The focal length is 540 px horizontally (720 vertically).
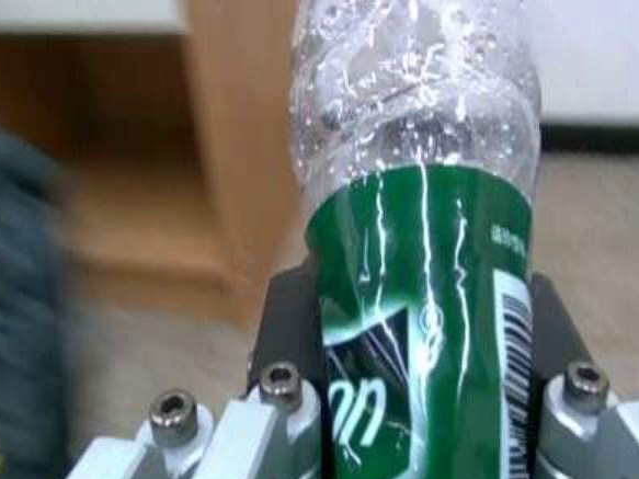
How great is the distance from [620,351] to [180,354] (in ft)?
1.649

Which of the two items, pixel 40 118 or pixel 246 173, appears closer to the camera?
pixel 246 173

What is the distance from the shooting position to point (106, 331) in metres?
0.668

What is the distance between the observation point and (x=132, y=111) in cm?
93.4

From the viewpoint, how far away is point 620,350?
572 mm

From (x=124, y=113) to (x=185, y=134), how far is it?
14.7cm

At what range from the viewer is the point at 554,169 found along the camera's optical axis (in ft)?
2.743

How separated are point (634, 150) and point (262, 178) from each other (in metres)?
0.595

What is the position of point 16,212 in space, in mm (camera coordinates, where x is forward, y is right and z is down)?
(218, -118, -8)

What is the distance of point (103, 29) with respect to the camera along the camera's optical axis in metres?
0.526

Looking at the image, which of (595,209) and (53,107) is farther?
(53,107)

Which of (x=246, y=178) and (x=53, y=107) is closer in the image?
(x=246, y=178)

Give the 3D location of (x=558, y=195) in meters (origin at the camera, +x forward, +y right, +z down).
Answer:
(0.788, 0.362, -0.050)

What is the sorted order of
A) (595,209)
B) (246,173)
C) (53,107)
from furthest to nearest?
(53,107) → (595,209) → (246,173)

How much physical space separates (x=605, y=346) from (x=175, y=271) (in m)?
0.498

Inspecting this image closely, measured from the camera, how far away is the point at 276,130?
0.739 metres

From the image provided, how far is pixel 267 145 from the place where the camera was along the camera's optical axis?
70.8 centimetres

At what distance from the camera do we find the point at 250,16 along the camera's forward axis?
64.4 centimetres

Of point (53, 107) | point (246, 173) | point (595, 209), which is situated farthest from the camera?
point (53, 107)

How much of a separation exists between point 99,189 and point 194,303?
0.219 meters

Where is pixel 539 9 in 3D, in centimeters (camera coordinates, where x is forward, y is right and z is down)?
(79.0, 33.1, -25.9)

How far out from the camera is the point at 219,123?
0.575 metres

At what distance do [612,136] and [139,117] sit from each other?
0.777 meters
